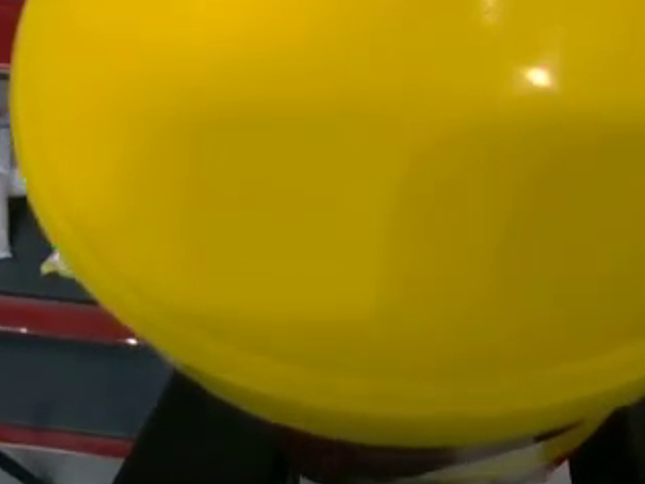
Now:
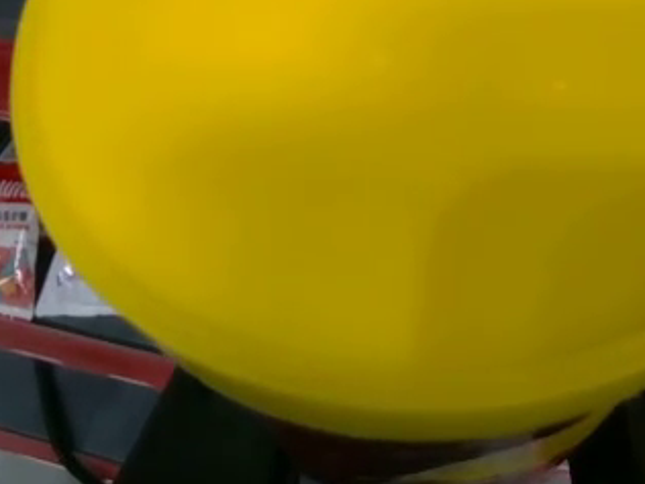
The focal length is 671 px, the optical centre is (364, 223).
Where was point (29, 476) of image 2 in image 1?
out of view
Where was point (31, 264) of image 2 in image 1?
out of view
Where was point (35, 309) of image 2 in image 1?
out of view
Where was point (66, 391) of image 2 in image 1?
out of view
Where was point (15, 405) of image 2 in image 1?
out of view
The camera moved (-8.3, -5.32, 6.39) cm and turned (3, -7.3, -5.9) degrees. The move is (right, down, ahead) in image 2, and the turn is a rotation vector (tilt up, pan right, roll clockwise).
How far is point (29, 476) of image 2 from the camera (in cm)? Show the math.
Match in image 1: out of view, so can't triangulate
Depth by eye ~ 107.8 cm
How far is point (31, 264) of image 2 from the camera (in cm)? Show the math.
Match in image 1: out of view, so can't triangulate
Depth by eye ~ 70.7 cm
